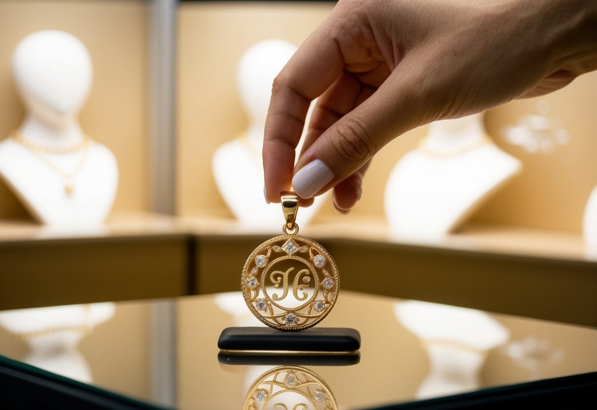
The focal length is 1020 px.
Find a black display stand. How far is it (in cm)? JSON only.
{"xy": [291, 340], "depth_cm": 44.5}
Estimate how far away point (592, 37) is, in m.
0.436
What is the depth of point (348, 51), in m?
0.488
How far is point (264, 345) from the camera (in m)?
0.444
